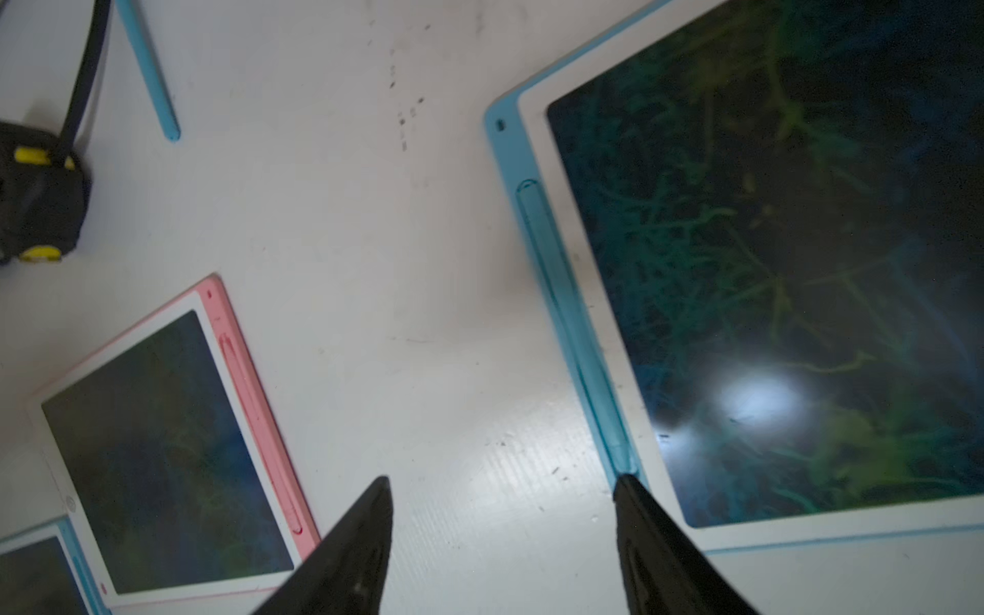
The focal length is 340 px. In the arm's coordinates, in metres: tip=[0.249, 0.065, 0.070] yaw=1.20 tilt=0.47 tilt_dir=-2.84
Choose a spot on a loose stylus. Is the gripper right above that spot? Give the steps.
Loose stylus: pixel (146, 70)
Going straight down, the gripper lands at: (540, 405)
Offset right in the picture ≈ -0.246 m
Offset up in the picture ≈ 0.171 m
Picture right, in the arm's axes = (cos(yaw), sin(yaw)) = (cos(1.20), sin(1.20)) = (0.362, 0.932)
Picture up, in the arm's axes = (-sin(yaw), cos(yaw)) = (-0.932, 0.362)
Move = offset right × picture right + offset up × picture up = -0.246 × (0.362, 0.932) + 0.171 × (-0.932, 0.362) = (-0.248, -0.167) m
New position = tip + move = (0.249, 0.065) + (-0.248, -0.167) = (0.001, -0.102) m
Distance to move = √((-0.248)² + (-0.167)²) = 0.299 m
Lined up (within 0.02 m)? 0.299 ≥ 0.02, so no
